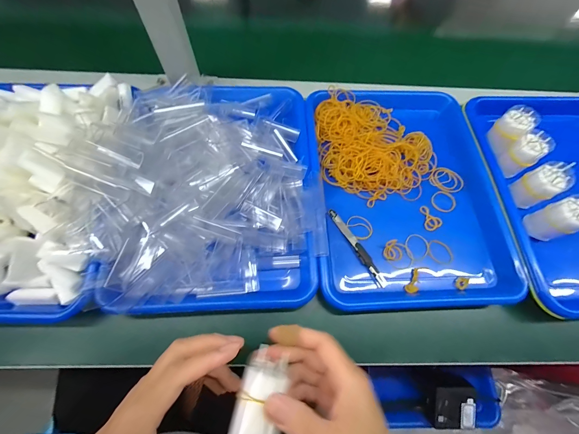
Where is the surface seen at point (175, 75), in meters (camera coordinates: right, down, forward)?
(-0.174, -0.216, 0.399)

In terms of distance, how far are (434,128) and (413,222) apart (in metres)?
0.178

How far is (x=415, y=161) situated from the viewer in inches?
15.14

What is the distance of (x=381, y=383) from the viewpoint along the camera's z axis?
0.523 meters

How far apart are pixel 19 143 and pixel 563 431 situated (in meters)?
1.132

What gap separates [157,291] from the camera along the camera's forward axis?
28.5 cm

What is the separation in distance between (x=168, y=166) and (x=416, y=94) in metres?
0.389

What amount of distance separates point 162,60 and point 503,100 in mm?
519

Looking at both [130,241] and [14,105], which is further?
[14,105]

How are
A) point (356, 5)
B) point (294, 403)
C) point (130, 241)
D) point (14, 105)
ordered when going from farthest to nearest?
point (356, 5)
point (14, 105)
point (130, 241)
point (294, 403)

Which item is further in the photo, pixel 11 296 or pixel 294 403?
pixel 11 296

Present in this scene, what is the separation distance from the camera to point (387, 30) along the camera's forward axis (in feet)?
4.837

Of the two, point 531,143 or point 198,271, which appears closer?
point 198,271

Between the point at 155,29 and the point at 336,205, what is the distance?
34.1cm

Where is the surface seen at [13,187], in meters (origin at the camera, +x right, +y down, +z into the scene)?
(-0.306, -0.033, 0.290)

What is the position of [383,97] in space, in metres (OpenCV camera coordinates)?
(0.153, -0.194, 0.426)

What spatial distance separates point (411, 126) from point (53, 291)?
1.776 feet

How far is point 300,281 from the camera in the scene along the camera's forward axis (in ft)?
1.064

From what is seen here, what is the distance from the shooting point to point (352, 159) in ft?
1.231

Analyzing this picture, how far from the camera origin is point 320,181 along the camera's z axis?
1.129ft

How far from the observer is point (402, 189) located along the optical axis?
37.6 cm

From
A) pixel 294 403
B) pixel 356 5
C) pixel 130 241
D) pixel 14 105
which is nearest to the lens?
pixel 294 403

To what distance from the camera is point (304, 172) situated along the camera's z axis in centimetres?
34.7
